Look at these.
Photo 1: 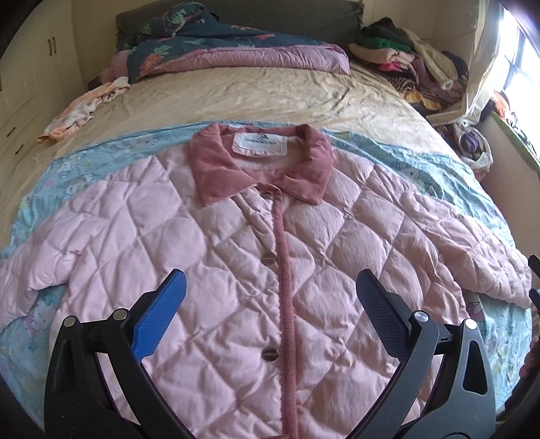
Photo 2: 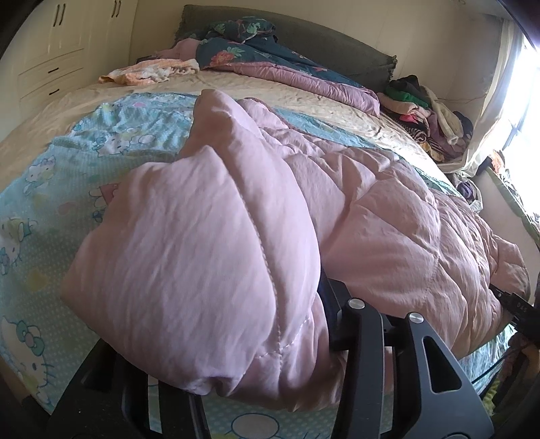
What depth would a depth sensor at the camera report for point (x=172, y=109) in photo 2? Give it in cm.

40.7 cm

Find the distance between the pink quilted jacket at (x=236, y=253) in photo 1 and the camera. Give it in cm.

22.0 cm

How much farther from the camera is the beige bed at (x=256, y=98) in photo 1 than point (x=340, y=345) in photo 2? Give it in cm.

47.9 cm

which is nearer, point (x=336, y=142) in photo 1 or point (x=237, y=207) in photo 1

Point (x=237, y=207) in photo 1

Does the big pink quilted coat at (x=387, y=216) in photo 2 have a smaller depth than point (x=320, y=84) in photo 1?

Yep

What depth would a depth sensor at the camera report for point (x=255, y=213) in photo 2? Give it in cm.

6.6 cm

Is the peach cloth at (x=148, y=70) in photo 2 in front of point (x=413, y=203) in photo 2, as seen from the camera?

Nope

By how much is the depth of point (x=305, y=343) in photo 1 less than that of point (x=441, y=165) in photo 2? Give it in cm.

115.7 cm

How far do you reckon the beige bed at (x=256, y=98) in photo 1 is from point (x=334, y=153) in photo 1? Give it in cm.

34.7 cm

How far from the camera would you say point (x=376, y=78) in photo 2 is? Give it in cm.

149.9 cm

